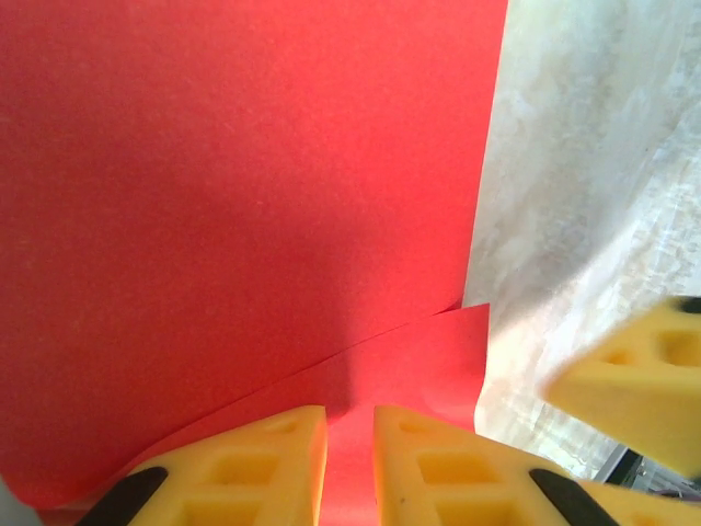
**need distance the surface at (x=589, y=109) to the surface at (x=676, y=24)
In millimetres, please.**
62 millimetres

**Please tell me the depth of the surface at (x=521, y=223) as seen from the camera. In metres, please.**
0.123 metres

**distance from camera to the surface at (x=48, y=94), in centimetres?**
4.4 centimetres

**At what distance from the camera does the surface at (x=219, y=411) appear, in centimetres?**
7.2 centimetres

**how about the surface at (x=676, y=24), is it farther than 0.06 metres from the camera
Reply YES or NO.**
YES

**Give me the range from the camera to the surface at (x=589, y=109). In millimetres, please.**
128 millimetres

